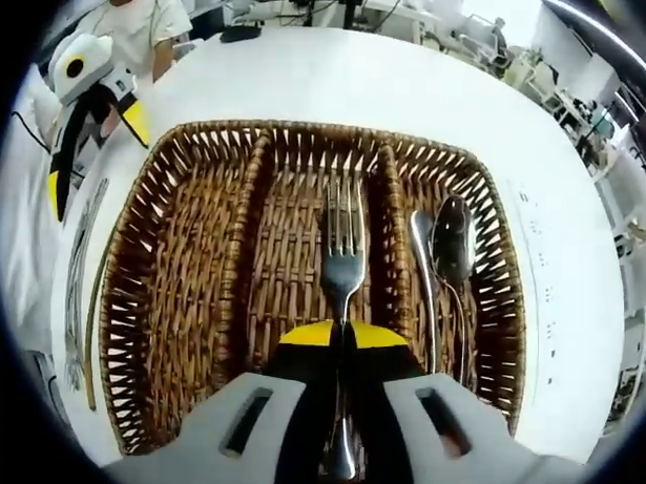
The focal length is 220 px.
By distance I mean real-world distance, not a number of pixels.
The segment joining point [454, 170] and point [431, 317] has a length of 4 inches.
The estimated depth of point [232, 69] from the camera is 10 inches.
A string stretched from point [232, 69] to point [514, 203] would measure 17 inches.
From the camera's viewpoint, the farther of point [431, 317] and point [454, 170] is point [454, 170].
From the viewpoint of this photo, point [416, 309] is 5 inches away.
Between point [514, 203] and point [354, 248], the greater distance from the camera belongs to point [514, 203].
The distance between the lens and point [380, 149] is 5 inches.
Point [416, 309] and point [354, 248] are 2 inches apart.
